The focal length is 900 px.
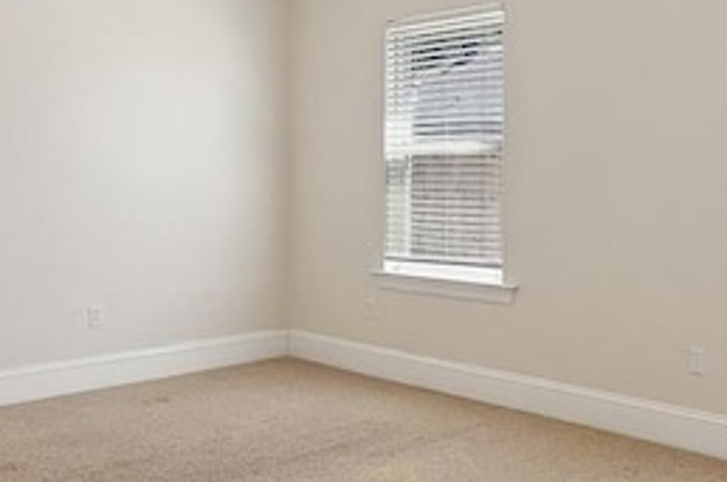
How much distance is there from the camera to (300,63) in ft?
19.9

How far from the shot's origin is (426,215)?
5.40 meters

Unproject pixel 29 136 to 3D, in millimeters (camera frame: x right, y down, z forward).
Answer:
(-1830, -580, 4956)

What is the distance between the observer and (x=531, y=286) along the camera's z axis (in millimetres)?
4772

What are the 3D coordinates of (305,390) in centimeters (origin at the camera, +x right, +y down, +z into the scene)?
(-33, 85, 523)

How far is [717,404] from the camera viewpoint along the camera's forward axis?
158 inches

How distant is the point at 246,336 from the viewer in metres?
6.03

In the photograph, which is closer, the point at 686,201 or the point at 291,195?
the point at 686,201

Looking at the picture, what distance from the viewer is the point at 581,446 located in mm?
4159

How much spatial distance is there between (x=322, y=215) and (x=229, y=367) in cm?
115

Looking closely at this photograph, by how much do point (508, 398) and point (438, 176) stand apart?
1.35 metres

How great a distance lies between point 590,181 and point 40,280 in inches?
119

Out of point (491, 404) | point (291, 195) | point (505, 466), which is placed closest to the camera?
point (505, 466)

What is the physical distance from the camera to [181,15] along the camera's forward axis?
5.56m

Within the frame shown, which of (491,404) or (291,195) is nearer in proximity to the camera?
(491,404)

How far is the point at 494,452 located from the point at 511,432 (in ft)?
1.10

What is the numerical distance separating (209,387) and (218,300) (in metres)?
0.73

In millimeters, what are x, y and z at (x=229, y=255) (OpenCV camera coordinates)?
(-870, 83, 5912)

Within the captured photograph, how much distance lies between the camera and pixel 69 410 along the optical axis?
481 centimetres

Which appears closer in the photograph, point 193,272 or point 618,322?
point 618,322

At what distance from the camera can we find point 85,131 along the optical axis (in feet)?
17.0

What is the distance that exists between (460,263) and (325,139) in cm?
134

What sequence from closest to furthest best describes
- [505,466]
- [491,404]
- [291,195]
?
[505,466], [491,404], [291,195]
